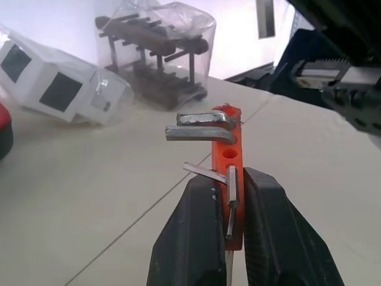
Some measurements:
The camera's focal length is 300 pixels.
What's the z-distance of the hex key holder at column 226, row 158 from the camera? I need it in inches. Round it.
4 inches

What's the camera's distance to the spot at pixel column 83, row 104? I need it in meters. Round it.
0.45 meters

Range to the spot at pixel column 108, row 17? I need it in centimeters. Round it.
56 centimeters

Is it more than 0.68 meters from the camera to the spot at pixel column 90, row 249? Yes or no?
no

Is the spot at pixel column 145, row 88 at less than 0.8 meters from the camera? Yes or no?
yes

